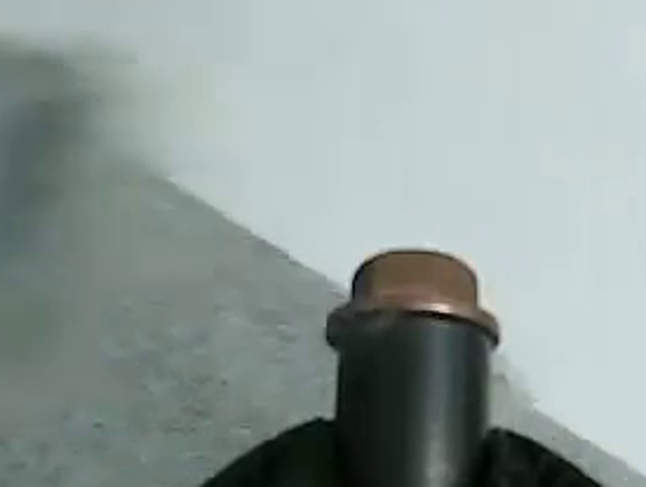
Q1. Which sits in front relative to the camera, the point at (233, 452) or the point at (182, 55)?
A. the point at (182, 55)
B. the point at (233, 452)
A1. B.

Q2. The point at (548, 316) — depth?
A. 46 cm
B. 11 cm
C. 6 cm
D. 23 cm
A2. A.

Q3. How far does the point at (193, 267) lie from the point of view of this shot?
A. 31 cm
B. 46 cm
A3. B.

